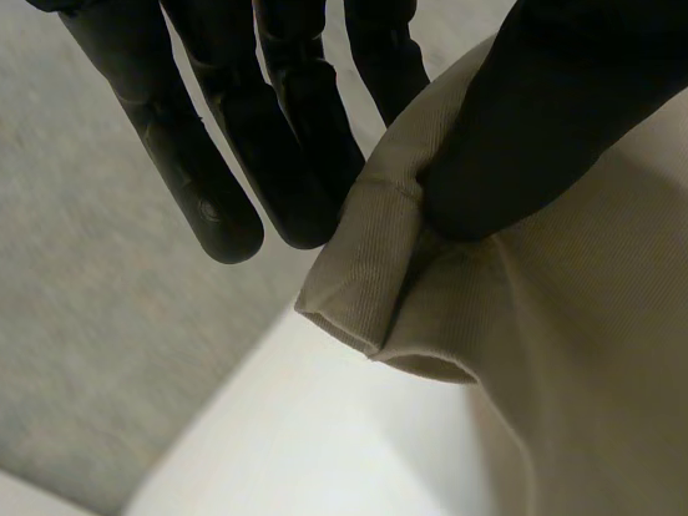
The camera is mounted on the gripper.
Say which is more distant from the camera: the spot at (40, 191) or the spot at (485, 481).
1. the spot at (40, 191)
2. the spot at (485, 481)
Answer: 1.
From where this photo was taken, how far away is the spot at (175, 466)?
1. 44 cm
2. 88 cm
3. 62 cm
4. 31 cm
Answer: 3.
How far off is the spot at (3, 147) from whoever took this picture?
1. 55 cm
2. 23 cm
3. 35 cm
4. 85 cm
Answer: 1.
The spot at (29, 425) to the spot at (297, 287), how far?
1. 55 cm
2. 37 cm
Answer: 2.
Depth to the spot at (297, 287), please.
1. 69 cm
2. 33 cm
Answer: 1.
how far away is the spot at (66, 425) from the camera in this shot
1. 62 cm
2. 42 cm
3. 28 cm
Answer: 1.
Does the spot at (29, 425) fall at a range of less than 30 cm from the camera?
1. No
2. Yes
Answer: 1.
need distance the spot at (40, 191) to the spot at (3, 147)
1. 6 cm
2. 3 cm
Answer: 1.
